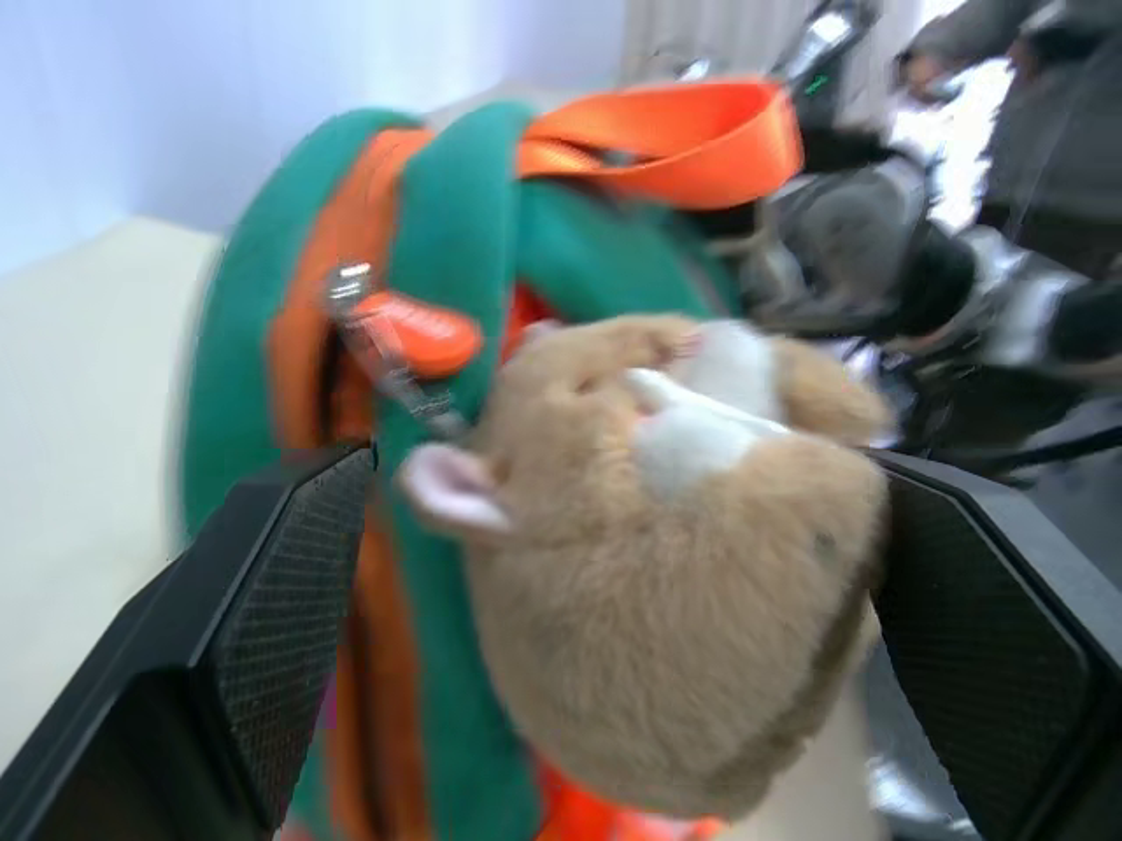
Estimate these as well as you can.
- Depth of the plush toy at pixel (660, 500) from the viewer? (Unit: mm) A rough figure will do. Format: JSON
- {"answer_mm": 88}
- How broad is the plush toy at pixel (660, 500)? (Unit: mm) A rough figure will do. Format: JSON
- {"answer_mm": 72}
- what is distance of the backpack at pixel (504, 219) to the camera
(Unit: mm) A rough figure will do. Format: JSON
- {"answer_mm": 131}
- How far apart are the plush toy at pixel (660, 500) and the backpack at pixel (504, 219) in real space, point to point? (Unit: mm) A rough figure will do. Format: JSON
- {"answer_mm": 69}
